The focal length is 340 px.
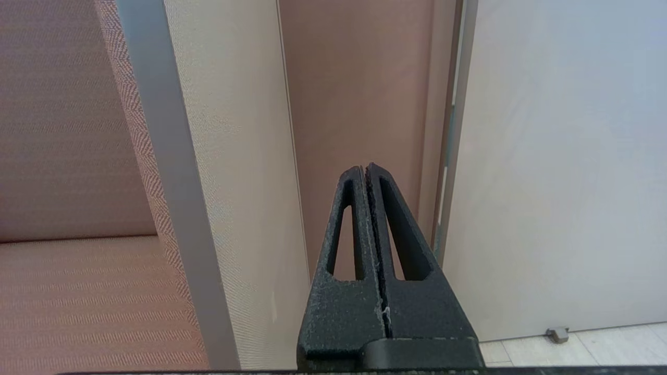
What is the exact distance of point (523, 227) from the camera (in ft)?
2.26

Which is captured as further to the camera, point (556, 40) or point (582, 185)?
point (582, 185)

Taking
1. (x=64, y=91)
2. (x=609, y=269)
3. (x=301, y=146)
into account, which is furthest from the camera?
(x=609, y=269)

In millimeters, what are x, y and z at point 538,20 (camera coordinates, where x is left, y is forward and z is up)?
(-306, 504, 257)

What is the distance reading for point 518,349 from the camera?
831 millimetres

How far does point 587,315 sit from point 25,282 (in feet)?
3.77

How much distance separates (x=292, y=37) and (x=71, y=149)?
14.59 inches

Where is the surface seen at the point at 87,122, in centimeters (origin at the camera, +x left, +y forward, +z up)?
(34.9, 47.9, 10.0)

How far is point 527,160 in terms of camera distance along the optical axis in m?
0.61

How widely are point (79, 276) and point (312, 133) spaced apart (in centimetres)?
42.9

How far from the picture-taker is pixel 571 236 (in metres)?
0.70

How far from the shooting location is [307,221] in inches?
27.20

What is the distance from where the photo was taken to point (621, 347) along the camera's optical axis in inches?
32.37

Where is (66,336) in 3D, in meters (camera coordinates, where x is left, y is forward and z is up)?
(0.352, 0.446, -0.191)

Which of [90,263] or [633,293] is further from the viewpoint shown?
[633,293]

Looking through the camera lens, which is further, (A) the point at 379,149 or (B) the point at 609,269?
(B) the point at 609,269

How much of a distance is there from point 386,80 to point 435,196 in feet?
0.80

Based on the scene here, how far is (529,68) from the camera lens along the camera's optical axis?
537mm

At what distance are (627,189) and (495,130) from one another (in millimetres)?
316

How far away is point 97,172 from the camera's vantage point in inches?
20.66

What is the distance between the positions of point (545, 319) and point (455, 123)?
1.910ft

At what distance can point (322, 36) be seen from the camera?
534 millimetres

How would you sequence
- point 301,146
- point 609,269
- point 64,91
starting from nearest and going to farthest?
1. point 64,91
2. point 301,146
3. point 609,269
